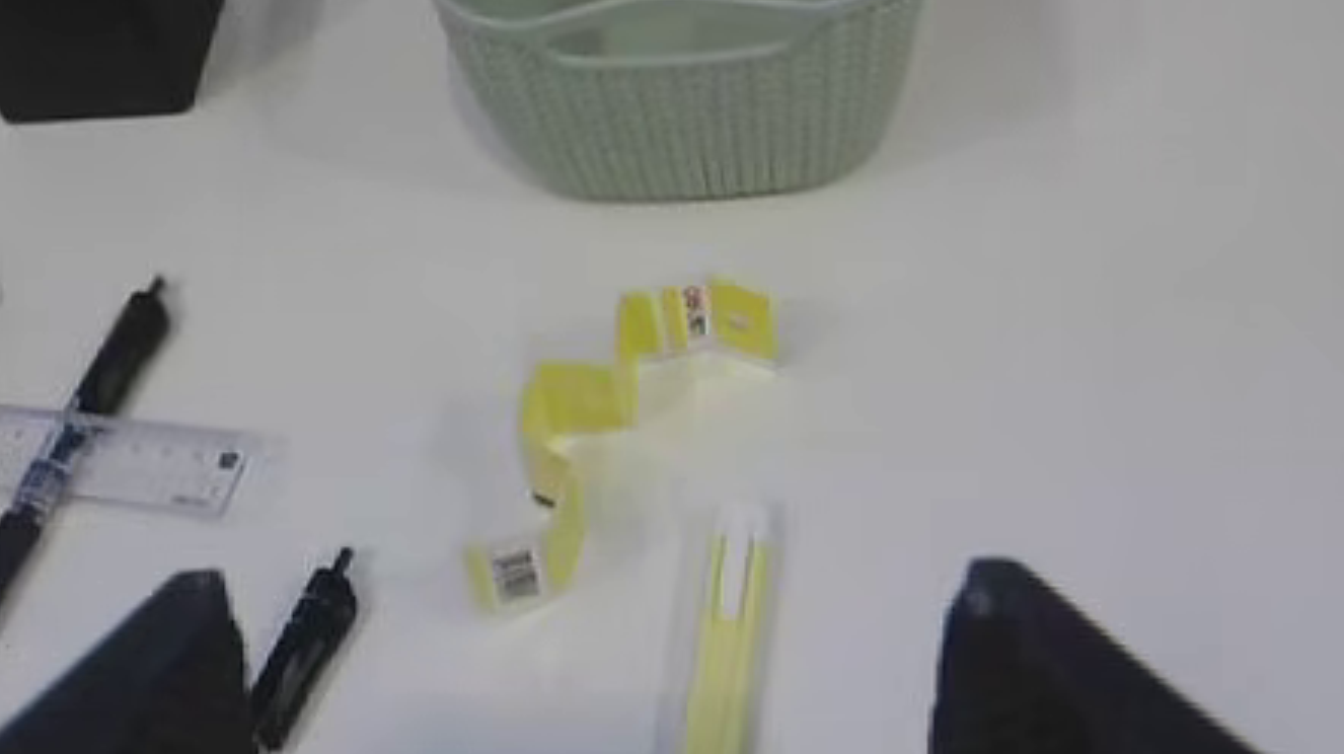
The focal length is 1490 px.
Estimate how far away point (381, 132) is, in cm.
53.3
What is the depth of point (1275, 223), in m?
0.449
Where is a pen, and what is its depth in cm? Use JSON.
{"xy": [141, 329], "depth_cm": 47.9}
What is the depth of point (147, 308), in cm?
48.3
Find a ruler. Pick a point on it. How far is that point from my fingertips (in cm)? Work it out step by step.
Where the fingertips would meet: at (580, 607), depth ≈ 12.1 cm
Ruler: at (159, 466), depth ≈ 44.3 cm
Ahead = object depth − fingertip depth = 44.3 − 12.1 = 32.2 cm
Right of the fingertips ≈ -12.8 cm
Down from the fingertips ≈ 2.6 cm
Total distance = √(ahead² + right² + down²) = √(32.2² + (-12.8)² + 2.6²) = 34.7 cm
